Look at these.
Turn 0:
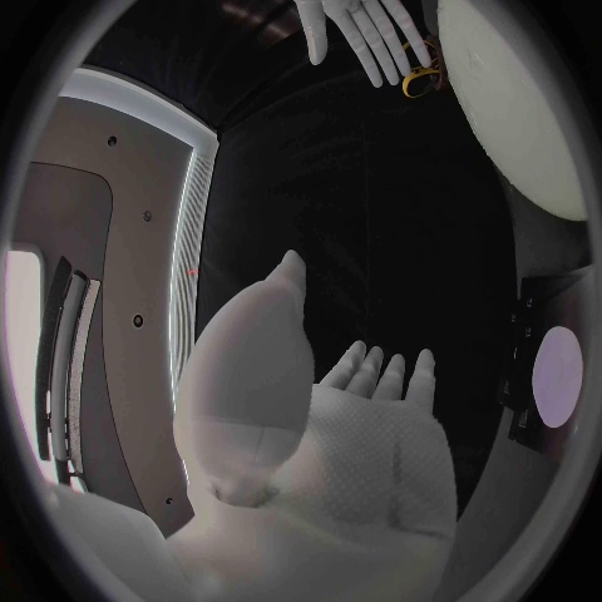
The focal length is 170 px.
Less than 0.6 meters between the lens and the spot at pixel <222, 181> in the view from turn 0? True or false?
False.
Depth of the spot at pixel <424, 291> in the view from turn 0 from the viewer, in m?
0.434 meters.
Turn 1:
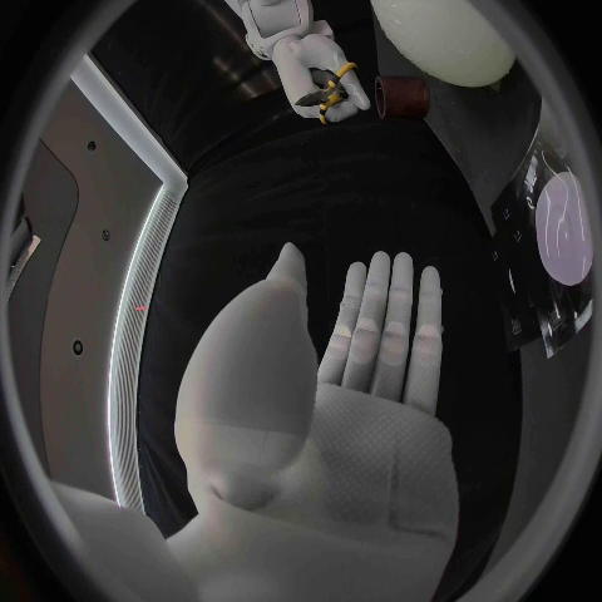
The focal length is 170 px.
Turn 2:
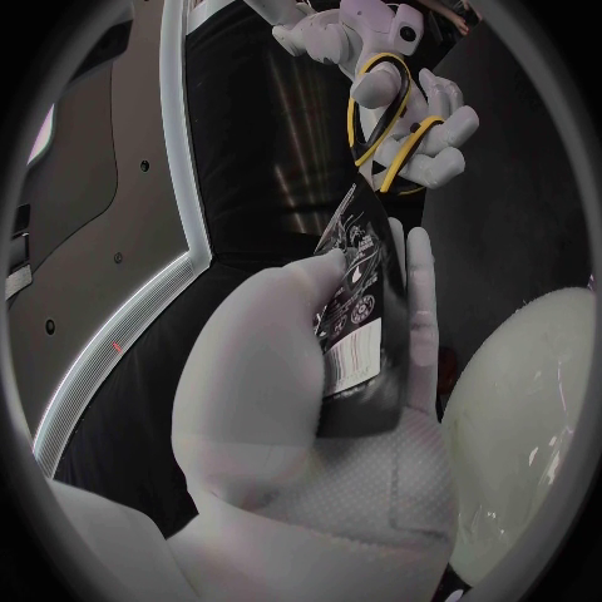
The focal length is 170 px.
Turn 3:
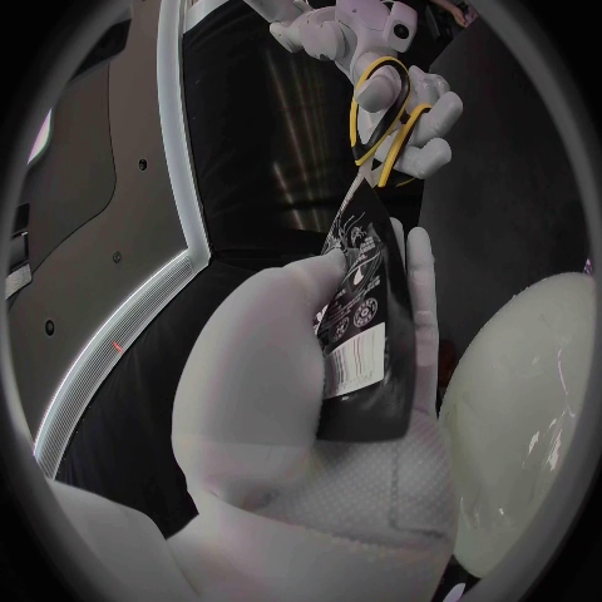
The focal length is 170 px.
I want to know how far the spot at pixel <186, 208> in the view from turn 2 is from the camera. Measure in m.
1.099 meters.
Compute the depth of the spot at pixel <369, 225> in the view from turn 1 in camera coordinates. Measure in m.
0.537 meters.
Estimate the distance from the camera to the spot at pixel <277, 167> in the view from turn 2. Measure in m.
0.939 meters.
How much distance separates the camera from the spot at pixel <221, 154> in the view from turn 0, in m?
1.146 meters.
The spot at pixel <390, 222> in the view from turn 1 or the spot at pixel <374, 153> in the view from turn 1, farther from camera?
The spot at pixel <374, 153> in the view from turn 1.
